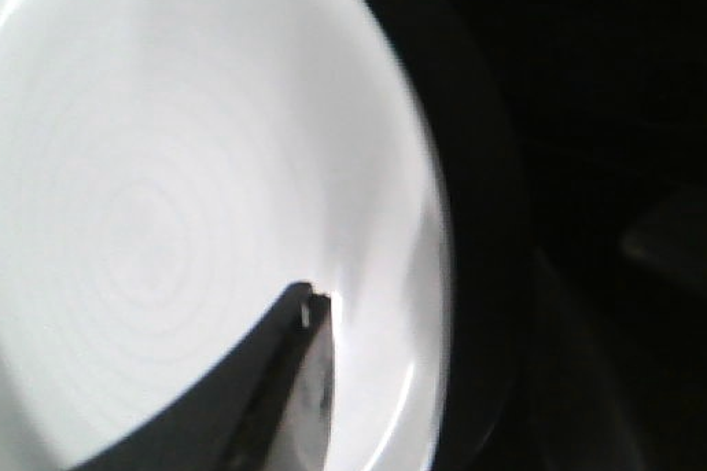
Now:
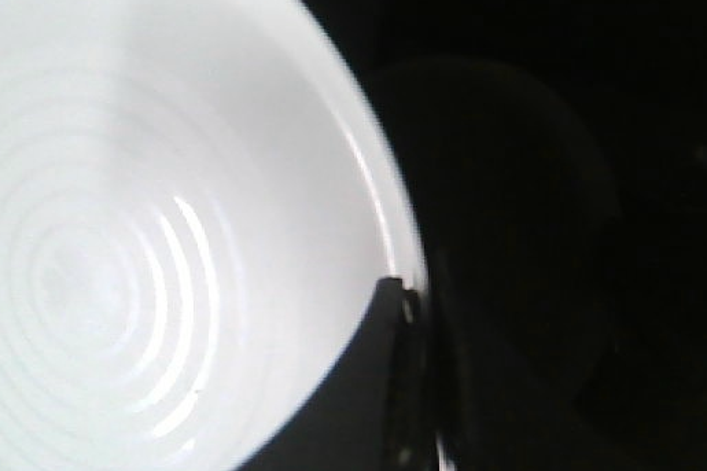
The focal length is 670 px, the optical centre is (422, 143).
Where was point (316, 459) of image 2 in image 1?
on the gripper
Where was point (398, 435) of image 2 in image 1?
on the gripper
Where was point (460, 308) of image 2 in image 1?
on the gripper
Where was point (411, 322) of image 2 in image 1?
on the gripper
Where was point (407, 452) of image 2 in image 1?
on the gripper
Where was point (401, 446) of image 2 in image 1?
on the gripper
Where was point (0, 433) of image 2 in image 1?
out of view
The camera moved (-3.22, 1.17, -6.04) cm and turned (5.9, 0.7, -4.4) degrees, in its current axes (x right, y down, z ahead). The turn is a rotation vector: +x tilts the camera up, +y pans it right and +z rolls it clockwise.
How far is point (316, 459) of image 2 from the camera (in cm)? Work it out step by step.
Match in image 1: it moves with the camera, so can't triangulate
Depth ≈ 6.1 cm
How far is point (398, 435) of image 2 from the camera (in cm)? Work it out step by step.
Match in image 1: it moves with the camera, so can't triangulate
Depth ≈ 7.3 cm
